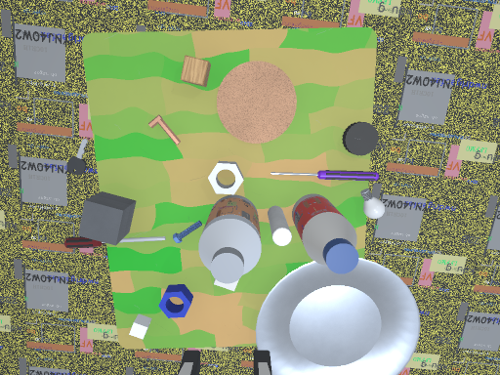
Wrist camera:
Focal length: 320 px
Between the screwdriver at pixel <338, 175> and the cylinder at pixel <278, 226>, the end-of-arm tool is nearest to the cylinder.
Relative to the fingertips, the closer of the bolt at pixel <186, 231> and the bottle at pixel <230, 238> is the bottle.
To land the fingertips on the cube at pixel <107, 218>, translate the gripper 0.155 m to the left, 0.018 m up and 0.219 m forward.
